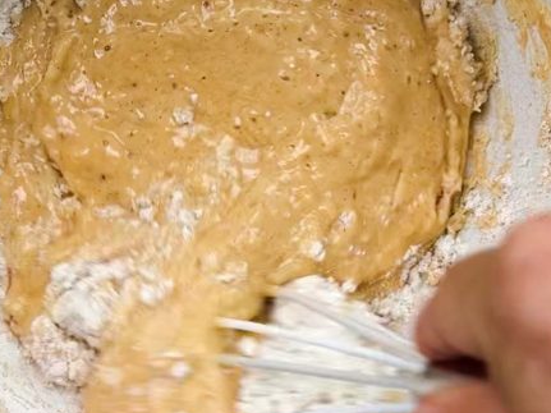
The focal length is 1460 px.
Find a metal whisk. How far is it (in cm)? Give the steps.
Location: (368, 348)
Opposite edges: (219, 320), (418, 400)
Size in the image = sqrt((418 - 219)^2 + (400 - 320)^2) = 214 px
Physical size: about 6.5 cm
Distance from the camera = focal length * physical size / size in the image = 1460 * 6.5 / 214 = 44.3 cm
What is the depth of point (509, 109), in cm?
49.8
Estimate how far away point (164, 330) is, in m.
0.493
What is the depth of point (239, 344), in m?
0.495
